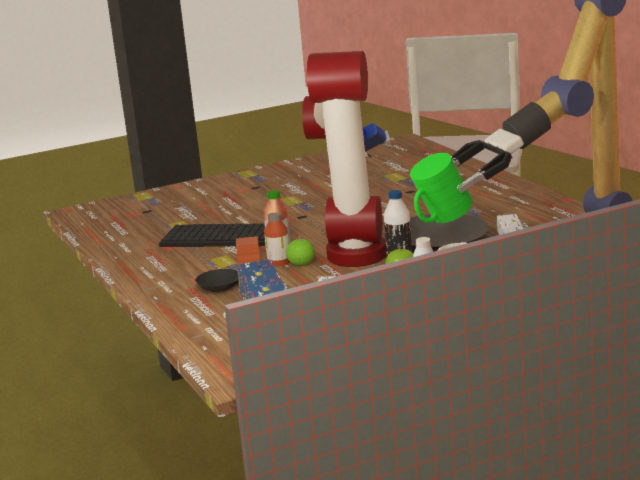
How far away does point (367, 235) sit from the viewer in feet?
9.215

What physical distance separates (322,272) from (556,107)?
66.4 cm

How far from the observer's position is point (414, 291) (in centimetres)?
216.0

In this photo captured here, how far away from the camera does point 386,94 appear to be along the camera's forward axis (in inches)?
282.83

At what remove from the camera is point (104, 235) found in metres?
3.188

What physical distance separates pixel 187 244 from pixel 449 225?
644mm

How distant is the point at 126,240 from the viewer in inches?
123.47

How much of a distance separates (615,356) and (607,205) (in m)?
0.400

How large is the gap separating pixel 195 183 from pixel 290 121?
3587mm

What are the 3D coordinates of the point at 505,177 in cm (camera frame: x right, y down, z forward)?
(50.2, -16.9, 335.2)

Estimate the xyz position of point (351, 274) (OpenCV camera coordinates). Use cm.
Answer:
(5.4, 5.9, 211.1)

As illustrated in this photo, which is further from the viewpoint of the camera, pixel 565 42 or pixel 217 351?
pixel 565 42

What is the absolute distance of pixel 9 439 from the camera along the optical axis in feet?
12.297

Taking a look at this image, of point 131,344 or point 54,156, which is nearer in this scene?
point 131,344

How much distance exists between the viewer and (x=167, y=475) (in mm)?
3464

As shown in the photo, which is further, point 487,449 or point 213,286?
point 213,286

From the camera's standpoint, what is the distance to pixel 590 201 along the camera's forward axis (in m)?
2.706

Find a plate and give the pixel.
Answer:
(448, 231)

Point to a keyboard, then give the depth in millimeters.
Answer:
(212,235), 3062 millimeters
